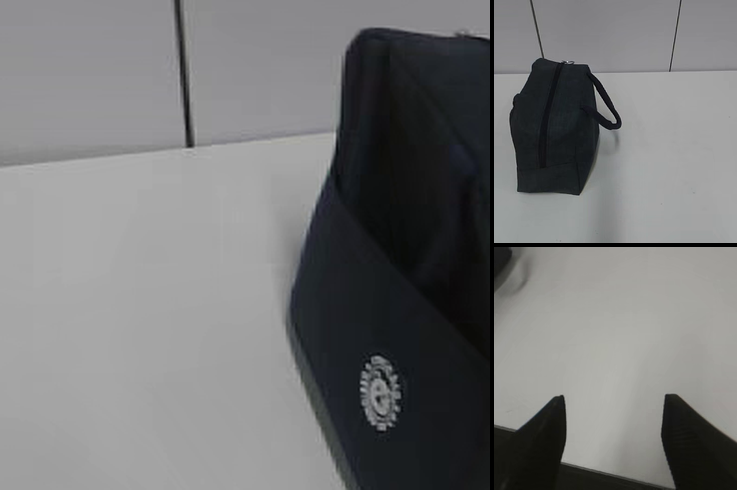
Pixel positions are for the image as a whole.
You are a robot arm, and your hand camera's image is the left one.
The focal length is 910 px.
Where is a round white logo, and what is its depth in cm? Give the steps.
Position in the image: (381, 390)
Edge pixels: (381, 357), (381, 431)
Span in the image = 431 − 357 = 74 px
Real span ≈ 3.2 cm
Depth = focal length × real span ÷ span in the image = 910 × 3.2 ÷ 74 = 39.4 cm
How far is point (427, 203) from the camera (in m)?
0.360
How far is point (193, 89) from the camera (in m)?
0.683
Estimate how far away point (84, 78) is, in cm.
65.9
